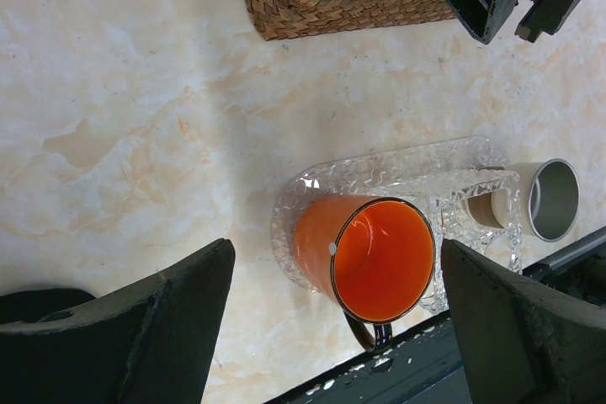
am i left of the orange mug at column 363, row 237 Yes
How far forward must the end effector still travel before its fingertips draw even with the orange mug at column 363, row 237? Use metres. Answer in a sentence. The axial distance from the jaws to the orange mug at column 363, row 237 is 0.110 metres.
